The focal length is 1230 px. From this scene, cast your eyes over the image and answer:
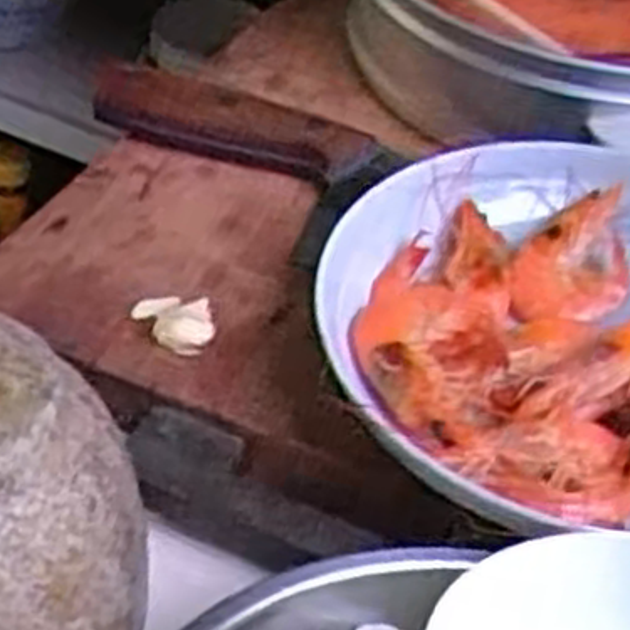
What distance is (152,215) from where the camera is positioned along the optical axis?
1.716 feet

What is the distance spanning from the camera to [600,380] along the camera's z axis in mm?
417

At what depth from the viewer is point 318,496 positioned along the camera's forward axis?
41.8cm

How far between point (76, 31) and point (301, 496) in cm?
93.5

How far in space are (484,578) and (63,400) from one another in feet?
0.42

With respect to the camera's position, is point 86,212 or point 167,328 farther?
point 86,212

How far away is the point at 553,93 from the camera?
522 mm

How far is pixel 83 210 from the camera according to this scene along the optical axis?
524 millimetres

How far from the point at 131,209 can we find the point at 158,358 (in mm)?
94

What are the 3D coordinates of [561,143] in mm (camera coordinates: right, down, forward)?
(99, -69, 495)

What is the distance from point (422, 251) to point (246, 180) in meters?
0.10

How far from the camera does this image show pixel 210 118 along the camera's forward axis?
56.3 centimetres

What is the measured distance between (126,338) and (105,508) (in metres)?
0.13

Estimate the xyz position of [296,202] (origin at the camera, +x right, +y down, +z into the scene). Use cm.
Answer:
(-0.8, -4.9, 53.6)

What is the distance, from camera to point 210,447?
1.425 ft

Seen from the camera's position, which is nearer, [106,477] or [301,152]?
[106,477]

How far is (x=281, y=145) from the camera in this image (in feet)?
1.80

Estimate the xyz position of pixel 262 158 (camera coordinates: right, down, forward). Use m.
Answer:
(-0.023, -0.070, 0.553)

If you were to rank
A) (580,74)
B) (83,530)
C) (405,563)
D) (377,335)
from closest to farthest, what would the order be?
(83,530), (405,563), (377,335), (580,74)

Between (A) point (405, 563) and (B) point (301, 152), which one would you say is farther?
(B) point (301, 152)

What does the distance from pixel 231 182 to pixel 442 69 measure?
4.36 inches

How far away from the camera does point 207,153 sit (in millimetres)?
562

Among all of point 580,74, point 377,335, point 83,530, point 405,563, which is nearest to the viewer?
point 83,530
